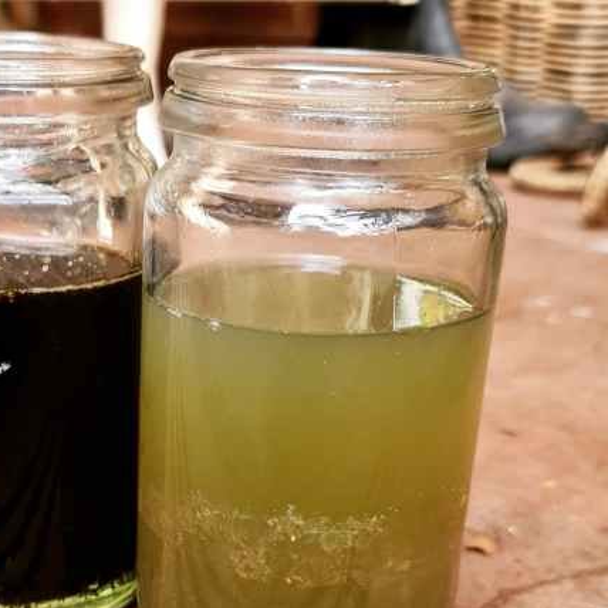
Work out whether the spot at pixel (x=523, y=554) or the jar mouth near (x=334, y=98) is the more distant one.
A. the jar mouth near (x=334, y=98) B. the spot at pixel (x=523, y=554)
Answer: B.
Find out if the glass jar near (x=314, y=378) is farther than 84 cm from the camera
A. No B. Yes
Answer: A.
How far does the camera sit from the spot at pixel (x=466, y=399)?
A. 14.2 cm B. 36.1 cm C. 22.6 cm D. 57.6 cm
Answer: B.
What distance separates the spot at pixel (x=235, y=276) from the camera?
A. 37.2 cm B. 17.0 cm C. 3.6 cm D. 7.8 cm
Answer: A.
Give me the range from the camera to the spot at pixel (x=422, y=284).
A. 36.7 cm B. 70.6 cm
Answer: A.
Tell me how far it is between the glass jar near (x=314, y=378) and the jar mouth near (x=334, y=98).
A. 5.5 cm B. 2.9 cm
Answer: A.
